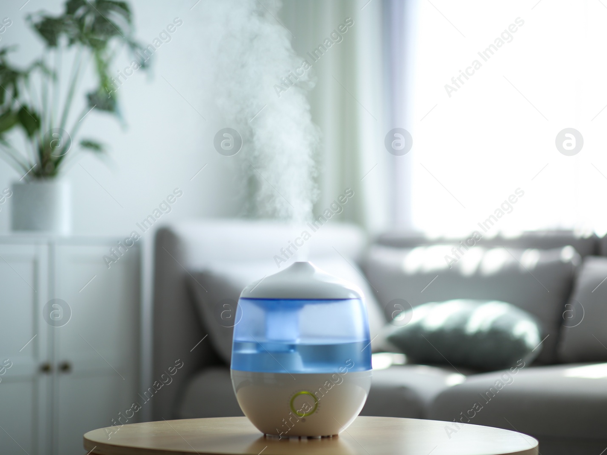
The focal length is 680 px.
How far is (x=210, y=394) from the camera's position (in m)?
2.09

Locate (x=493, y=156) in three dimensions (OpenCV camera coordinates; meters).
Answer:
(0.77, -0.29, 2.75)

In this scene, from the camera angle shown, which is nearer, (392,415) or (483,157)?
(392,415)

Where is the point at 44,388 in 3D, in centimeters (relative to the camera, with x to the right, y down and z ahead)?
(-79, 49, 210)

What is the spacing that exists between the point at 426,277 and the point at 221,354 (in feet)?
2.62

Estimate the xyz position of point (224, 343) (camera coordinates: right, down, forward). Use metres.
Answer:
(-0.25, 0.37, 2.15)

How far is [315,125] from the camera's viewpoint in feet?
10.5

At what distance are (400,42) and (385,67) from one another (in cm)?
14

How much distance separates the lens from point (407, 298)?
8.15 ft

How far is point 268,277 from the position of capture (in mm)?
1125

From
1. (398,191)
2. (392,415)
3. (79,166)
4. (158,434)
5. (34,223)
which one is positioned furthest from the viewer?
(398,191)

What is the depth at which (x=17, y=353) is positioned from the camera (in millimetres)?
2040

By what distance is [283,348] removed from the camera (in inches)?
40.9

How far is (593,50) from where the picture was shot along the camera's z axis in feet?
8.27

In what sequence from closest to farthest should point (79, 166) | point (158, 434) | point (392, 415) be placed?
point (158, 434) → point (392, 415) → point (79, 166)

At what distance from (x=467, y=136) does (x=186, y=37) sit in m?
1.26

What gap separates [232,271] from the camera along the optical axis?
7.22 feet

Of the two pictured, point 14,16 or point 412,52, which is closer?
point 14,16

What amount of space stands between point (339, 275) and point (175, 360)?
636 millimetres

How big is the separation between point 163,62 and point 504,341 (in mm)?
1756

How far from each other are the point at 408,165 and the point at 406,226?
0.90ft

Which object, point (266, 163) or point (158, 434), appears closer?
point (158, 434)

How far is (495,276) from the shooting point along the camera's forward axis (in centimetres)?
234
